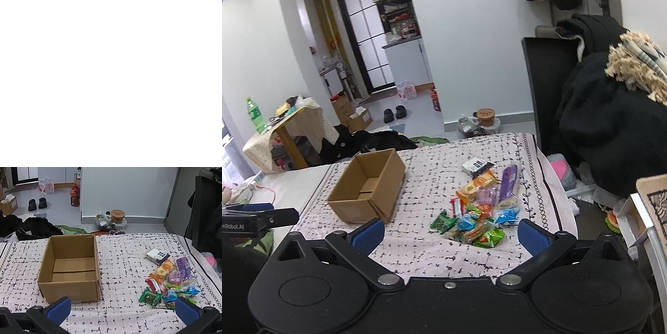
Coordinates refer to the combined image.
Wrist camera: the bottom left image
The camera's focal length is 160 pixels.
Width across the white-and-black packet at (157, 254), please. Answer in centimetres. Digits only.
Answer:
7.1
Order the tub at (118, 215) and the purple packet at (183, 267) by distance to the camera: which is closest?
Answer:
purple packet
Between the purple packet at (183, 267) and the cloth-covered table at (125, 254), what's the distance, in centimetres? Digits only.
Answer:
22.0
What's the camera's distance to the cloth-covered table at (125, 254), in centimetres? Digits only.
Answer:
59.7
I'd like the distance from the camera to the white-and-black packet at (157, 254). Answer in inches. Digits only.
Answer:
22.1
